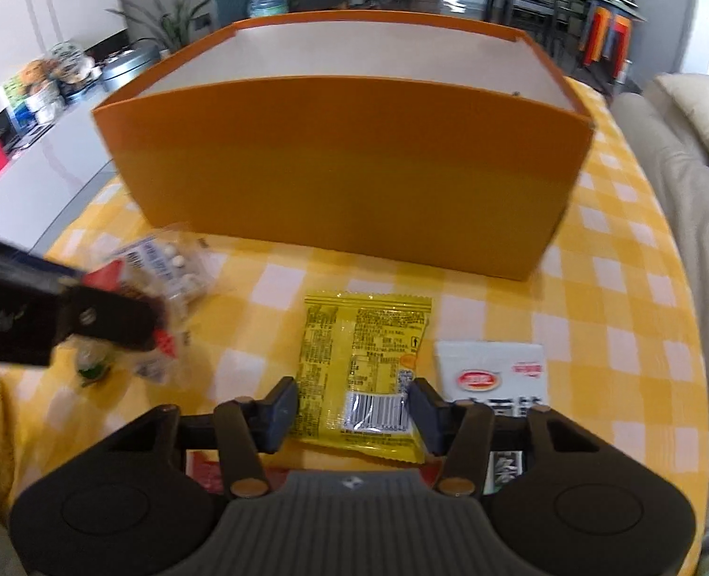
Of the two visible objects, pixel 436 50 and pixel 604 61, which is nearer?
pixel 436 50

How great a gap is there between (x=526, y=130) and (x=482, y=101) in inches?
0.93

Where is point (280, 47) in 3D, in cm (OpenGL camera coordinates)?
(-7.5, 24.8, -29.8)

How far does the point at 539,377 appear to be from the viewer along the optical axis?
0.527ft

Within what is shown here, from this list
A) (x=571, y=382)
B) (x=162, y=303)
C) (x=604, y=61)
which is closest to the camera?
(x=162, y=303)

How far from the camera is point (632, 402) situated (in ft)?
0.494

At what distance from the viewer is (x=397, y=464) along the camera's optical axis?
13.3 cm

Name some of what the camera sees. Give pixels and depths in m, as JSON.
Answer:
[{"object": "yellow packet", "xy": [364, 361], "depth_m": 0.144}, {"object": "red bar", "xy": [203, 470], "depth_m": 0.141}, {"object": "white packet", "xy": [496, 374], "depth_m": 0.163}]

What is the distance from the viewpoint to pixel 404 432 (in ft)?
0.420

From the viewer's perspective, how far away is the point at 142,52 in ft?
2.930

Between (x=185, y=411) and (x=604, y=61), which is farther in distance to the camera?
(x=604, y=61)

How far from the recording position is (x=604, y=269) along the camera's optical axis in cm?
20.9

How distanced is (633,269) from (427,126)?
7.90 inches

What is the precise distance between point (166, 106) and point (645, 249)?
1.173 feet

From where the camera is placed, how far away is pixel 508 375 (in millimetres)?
162

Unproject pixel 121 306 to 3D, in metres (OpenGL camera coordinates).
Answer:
(-0.078, -0.005, -0.100)

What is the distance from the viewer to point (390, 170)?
0.543ft

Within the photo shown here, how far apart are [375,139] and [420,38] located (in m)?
0.205
